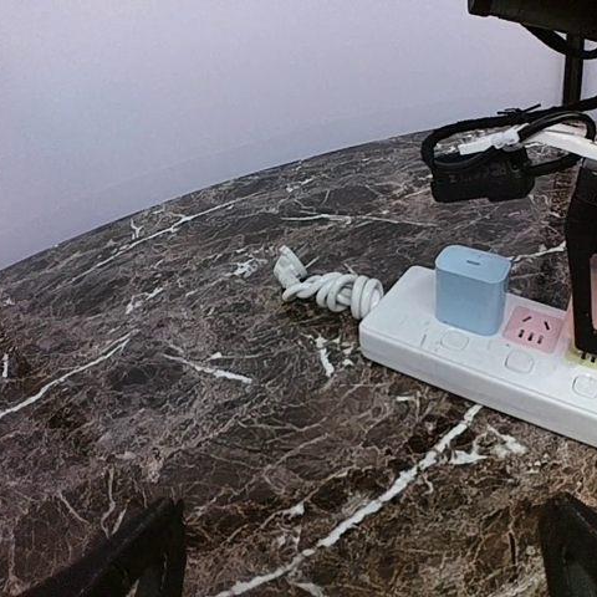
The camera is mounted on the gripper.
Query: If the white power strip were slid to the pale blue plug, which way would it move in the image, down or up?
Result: up
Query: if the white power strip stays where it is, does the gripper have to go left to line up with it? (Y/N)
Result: N
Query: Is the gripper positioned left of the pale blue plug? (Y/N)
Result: Y
